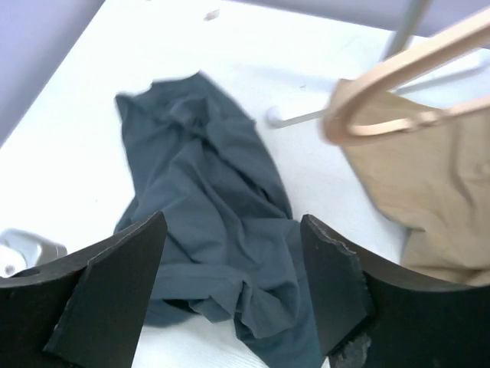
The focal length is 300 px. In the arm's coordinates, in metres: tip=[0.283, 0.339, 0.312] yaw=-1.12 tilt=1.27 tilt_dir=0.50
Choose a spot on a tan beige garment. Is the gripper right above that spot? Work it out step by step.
Tan beige garment: pixel (426, 178)
Going straight down, the gripper lands at: (266, 273)
Error right in the picture ≈ 0.231 m
Error up in the picture ≈ 0.136 m
Picture right, in the arm's axes = (cos(yaw), sin(yaw)) = (cos(-1.12), sin(-1.12)) = (0.436, -0.900)
Picture up, in the arm's axes = (-sin(yaw), cos(yaw)) = (0.900, 0.436)
Move = error right * picture right + error up * picture up = 0.231 * (0.436, -0.900) + 0.136 * (0.900, 0.436) = (0.223, -0.149) m
Target = tip + move = (0.283, 0.339) + (0.223, -0.149) = (0.506, 0.190) m
Length of the move = sqrt(0.223^2 + (-0.149)^2) = 0.268 m
Lined up (within 0.02 m)? 0.268 >= 0.02, so no
